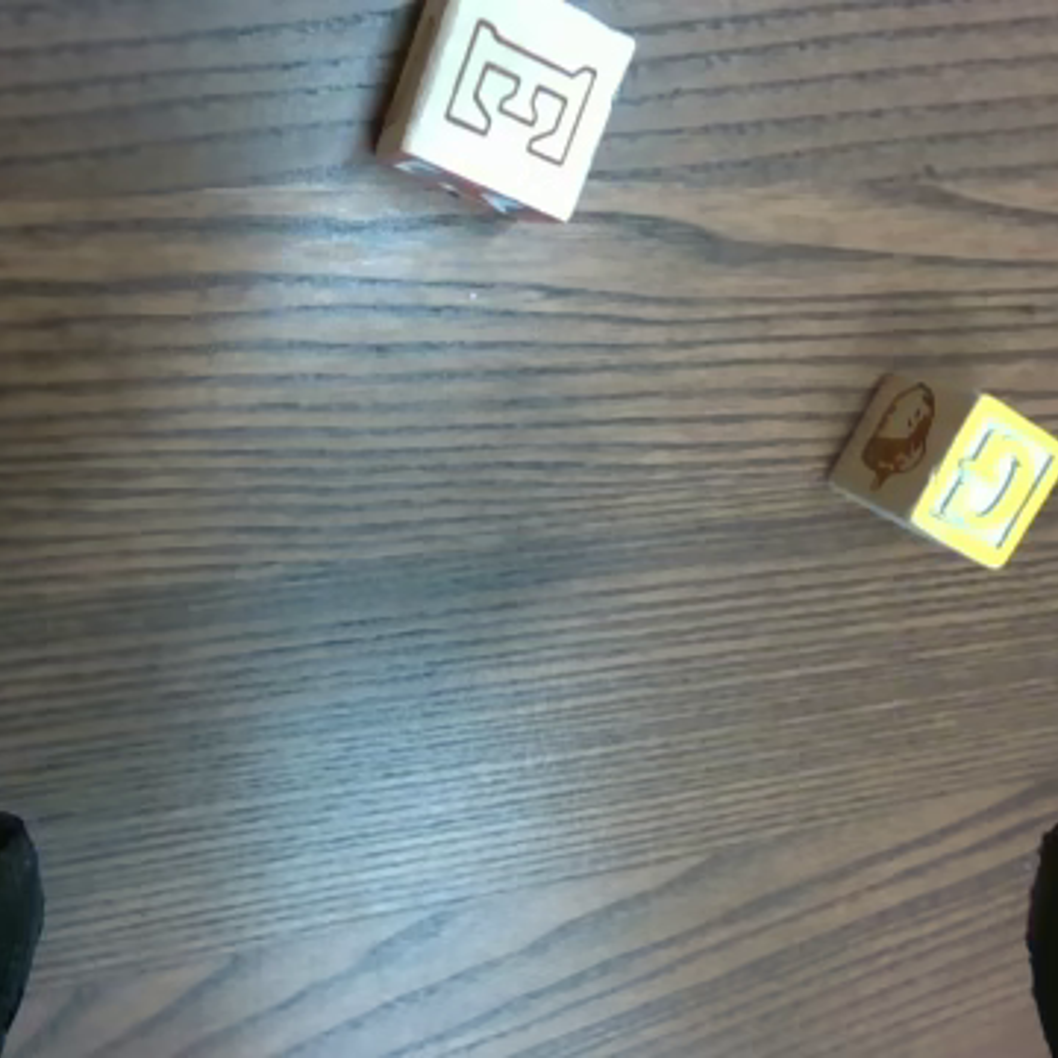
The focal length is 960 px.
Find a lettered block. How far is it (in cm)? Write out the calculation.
Pixel: (950, 465)
Endpoints: (865, 417), (1038, 510)
Size in pixels = √((1038 - 865)² + (510 - 417)²) = 196 px
Real size ≈ 4.1 cm
Depth = focal length × real size / size in pixels = 960 × 4.1 / 196 = 20.1 cm
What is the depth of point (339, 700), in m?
0.204
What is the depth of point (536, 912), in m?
0.238
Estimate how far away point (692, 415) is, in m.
0.207
